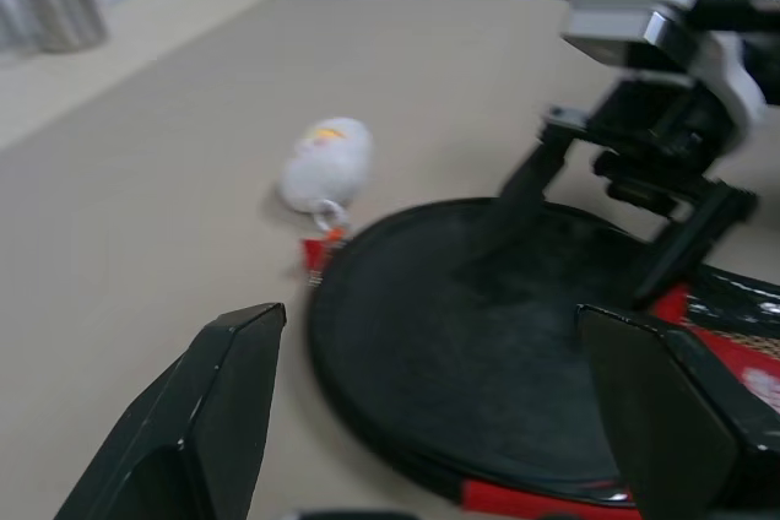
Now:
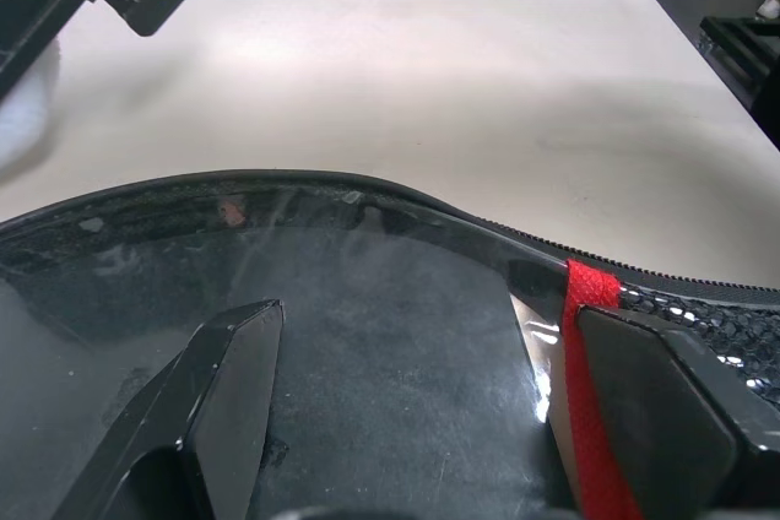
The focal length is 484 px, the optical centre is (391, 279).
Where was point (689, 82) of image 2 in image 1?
out of view
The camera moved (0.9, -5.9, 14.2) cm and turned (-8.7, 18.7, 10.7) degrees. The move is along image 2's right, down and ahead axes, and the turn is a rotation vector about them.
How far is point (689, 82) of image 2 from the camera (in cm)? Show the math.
Match in image 1: out of view, so can't triangulate
Depth ≈ 23.7 cm
